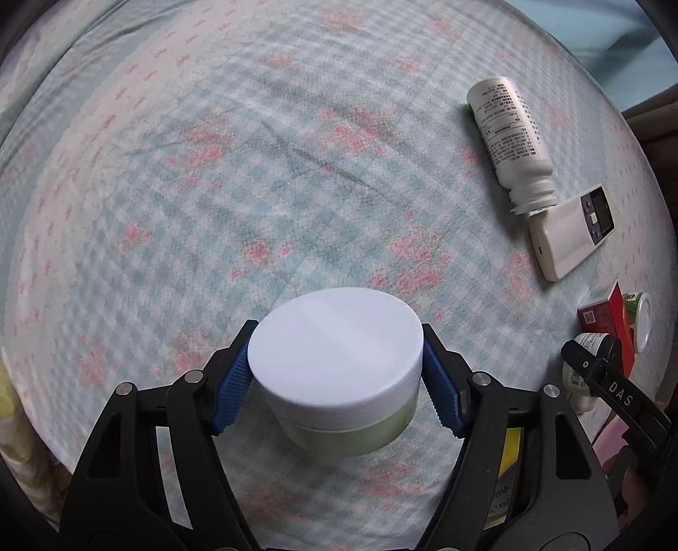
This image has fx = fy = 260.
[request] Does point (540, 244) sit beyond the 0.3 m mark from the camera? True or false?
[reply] false
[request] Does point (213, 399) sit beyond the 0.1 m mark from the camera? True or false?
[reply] false
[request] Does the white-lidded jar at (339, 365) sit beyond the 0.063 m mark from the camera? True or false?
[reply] true
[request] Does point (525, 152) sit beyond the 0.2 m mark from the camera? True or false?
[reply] false
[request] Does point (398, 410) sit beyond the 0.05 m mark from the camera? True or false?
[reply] true
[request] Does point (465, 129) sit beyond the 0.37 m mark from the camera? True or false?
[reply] false
